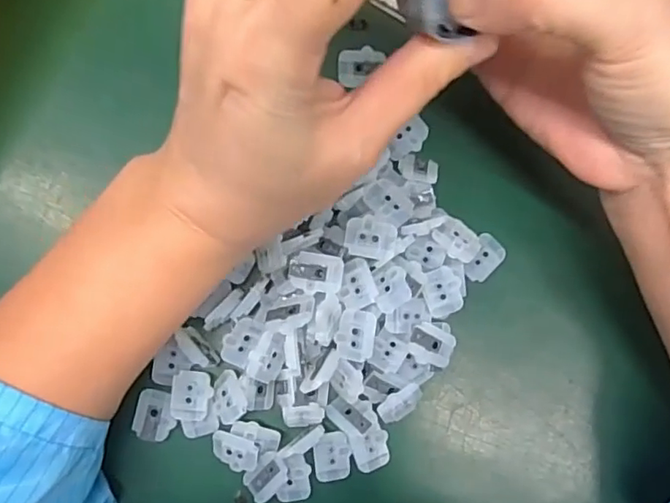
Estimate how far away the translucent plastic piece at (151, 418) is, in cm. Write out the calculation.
Opposite edges: (154, 388), (154, 442)
Actual size ≈ 2.4 cm
Apparent size = 442 − 388 = 54 px
Focal length ≈ 570 px
Distance = focal length × actual size / apparent size = 570 × 2.4 / 54 = 25.3 cm
